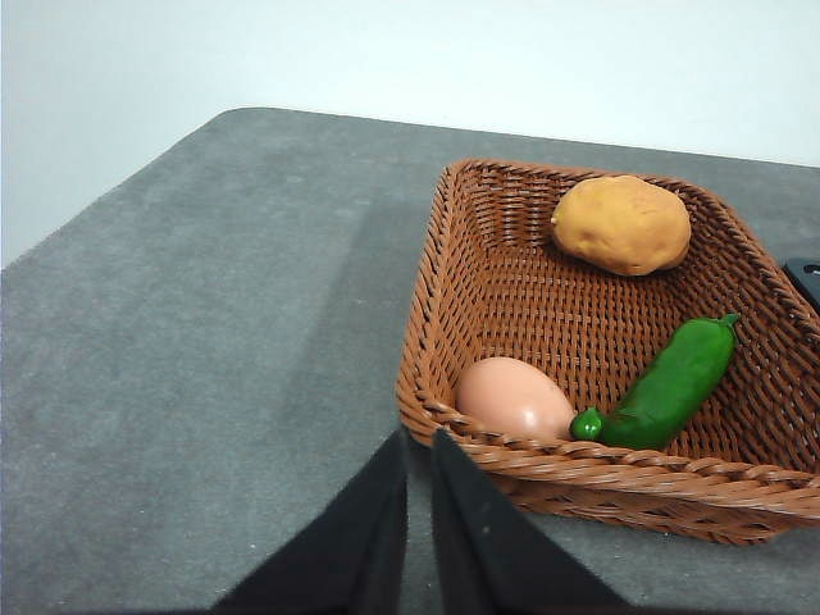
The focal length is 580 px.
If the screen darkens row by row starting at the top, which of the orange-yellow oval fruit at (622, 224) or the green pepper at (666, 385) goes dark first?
The orange-yellow oval fruit

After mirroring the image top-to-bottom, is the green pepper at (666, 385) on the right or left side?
Right

